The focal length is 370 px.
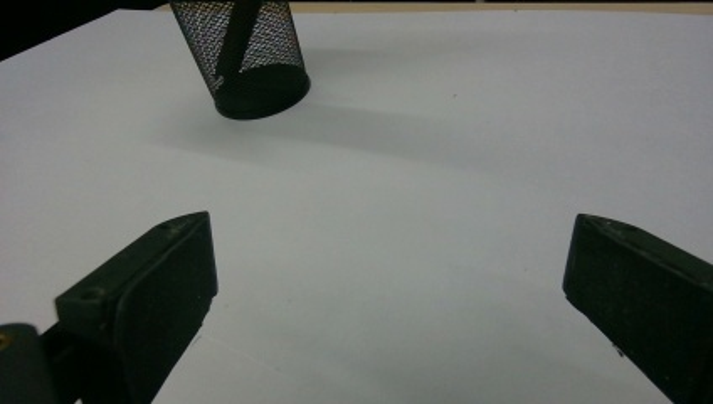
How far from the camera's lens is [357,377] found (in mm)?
141

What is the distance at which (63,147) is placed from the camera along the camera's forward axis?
0.30 m

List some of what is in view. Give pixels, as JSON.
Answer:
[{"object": "mesh wall", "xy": [249, 49]}]

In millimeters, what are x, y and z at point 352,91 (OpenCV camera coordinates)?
(-3, -89, 295)

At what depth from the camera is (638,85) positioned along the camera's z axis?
24.8 cm

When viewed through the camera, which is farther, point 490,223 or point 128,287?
point 490,223

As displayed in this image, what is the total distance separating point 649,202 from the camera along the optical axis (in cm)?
17.9

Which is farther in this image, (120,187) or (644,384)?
(120,187)

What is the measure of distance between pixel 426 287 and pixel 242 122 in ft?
0.66

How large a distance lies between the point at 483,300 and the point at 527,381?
3.4cm

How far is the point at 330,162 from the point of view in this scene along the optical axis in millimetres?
237

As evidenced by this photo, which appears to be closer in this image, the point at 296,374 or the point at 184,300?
the point at 184,300

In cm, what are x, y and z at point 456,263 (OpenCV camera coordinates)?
(4.7, 2.9, 17.1)

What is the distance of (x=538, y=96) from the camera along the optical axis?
0.26 m

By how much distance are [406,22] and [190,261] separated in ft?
1.22

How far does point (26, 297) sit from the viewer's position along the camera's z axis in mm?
193

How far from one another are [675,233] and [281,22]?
0.856ft

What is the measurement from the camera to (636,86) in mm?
247
